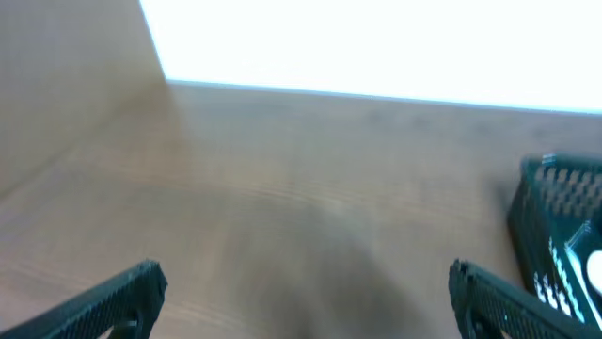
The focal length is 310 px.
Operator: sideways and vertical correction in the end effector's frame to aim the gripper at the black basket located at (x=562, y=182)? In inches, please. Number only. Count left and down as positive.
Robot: [-12.3, 3.9]
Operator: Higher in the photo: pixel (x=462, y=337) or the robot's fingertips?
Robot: the robot's fingertips
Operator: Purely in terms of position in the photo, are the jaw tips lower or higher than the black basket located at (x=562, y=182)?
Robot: lower
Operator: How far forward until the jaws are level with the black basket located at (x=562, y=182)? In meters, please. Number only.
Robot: 0.250
